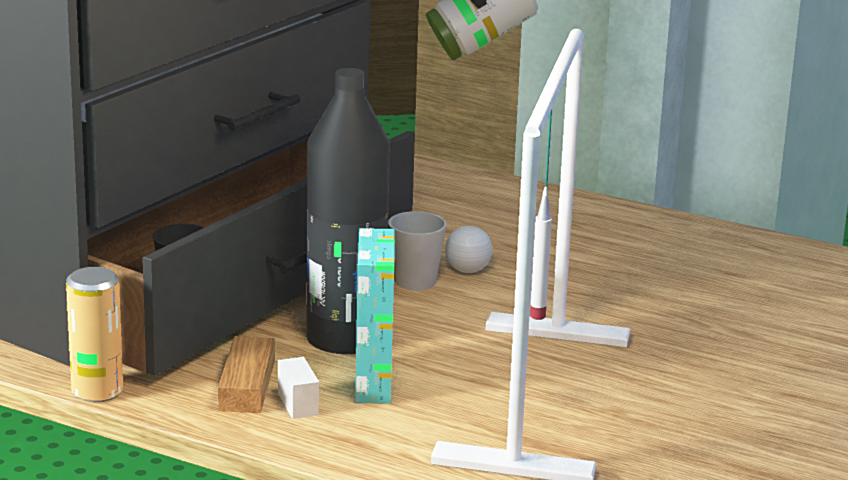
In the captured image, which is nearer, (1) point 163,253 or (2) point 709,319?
(1) point 163,253

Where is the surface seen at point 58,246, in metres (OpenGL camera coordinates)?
(-0.383, -0.007, -2.008)

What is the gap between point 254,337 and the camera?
6.801 feet

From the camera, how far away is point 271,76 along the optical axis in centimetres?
217.3

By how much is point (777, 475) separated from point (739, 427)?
0.321ft

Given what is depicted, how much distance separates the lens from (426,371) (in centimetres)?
207.4

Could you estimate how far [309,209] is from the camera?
2.065m

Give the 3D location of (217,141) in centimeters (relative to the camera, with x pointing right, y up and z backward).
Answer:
(-22.8, 10.9, -212.1)

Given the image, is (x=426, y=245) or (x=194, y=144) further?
(x=426, y=245)

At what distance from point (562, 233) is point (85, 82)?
1.789ft

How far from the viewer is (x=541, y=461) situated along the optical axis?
1883 mm

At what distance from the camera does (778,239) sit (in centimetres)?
243.1

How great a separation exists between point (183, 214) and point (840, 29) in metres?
1.663

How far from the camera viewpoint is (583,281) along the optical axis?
2.298m

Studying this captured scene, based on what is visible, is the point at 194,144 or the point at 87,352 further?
the point at 194,144

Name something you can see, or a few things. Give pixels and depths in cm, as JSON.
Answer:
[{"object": "can", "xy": [95, 334], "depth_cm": 195.4}, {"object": "jar", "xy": [476, 23], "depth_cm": 248.0}]

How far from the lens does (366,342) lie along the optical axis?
1976 millimetres

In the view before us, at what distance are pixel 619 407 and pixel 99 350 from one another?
21.39 inches
